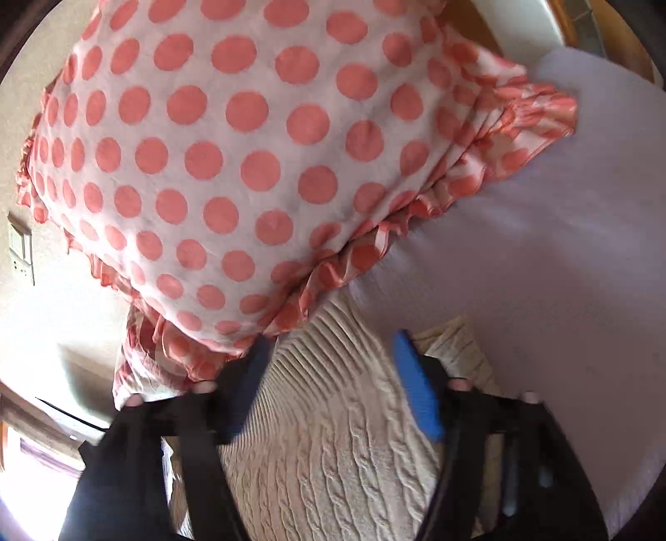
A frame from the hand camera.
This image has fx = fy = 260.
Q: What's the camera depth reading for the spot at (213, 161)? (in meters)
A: 0.150
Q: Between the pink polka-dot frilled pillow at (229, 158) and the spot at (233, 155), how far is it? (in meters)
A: 0.004
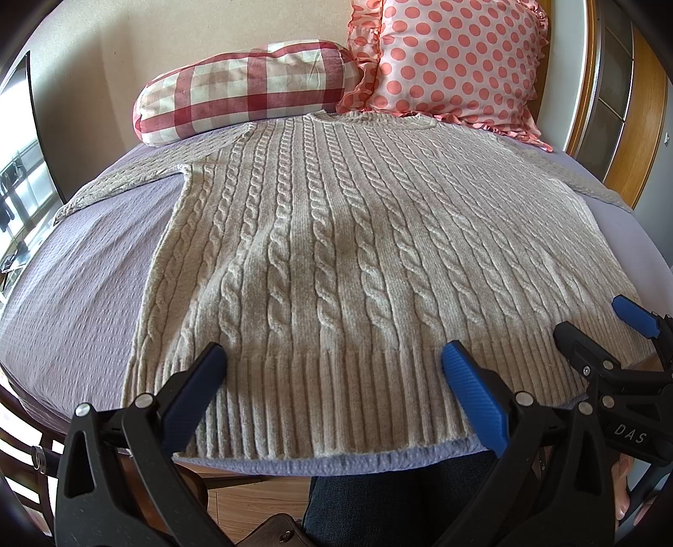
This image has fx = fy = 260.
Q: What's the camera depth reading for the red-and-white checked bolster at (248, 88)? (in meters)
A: 0.332
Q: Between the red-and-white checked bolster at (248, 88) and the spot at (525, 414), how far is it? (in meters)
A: 0.494
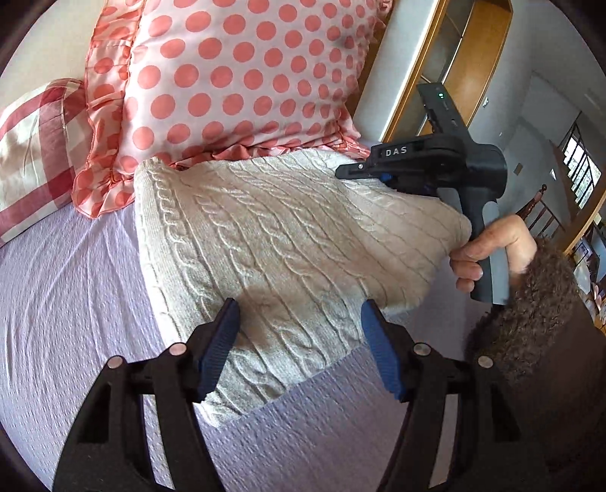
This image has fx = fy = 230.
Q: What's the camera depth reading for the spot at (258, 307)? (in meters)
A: 0.120
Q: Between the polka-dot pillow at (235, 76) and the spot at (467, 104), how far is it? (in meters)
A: 1.777
